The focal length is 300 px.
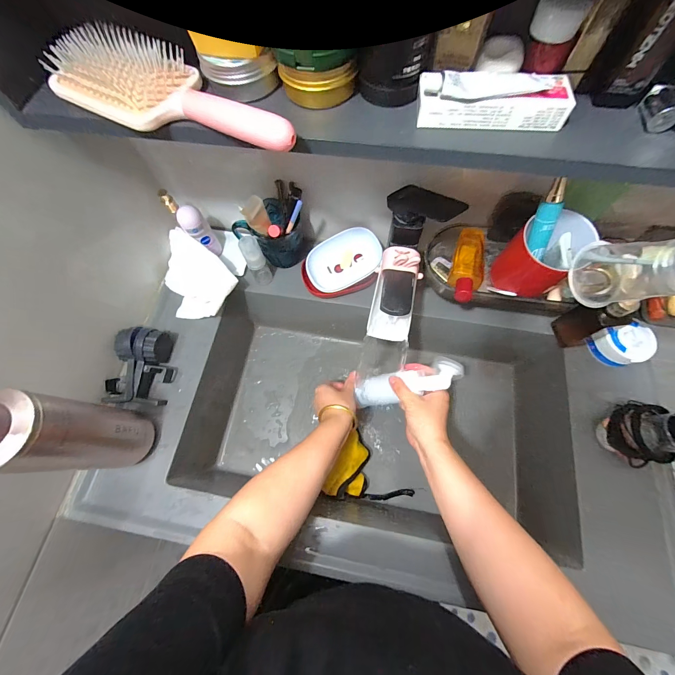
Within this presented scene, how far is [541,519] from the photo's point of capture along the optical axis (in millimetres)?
440

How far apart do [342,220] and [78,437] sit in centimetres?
45.6

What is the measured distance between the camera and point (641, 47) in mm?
216

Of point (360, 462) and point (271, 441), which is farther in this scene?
point (271, 441)

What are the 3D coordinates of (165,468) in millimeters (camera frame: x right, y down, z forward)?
(-242, 183, 422)

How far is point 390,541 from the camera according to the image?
0.39 m

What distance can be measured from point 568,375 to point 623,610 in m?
0.28

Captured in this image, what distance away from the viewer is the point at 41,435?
27.5 centimetres

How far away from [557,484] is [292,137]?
54.1 centimetres

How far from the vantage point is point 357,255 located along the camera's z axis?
51.4 cm

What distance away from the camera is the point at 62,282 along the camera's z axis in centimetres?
44.3

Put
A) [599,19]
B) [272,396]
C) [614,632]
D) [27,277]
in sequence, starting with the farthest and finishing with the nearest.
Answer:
1. [272,396]
2. [27,277]
3. [614,632]
4. [599,19]

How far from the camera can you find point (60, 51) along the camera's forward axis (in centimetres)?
25.8

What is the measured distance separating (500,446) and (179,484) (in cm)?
52.2

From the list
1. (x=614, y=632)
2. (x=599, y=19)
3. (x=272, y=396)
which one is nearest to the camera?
(x=599, y=19)

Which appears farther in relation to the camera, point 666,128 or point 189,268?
point 189,268

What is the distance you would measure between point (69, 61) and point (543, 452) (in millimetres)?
724

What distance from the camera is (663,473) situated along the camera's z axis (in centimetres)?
39.2

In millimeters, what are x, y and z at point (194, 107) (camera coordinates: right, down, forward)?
(-119, -191, 250)

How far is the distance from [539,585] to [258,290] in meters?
0.51

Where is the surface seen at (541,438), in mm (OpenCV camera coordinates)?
(325, 161, 479)

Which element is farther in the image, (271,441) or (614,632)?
(271,441)

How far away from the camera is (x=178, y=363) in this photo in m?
0.48
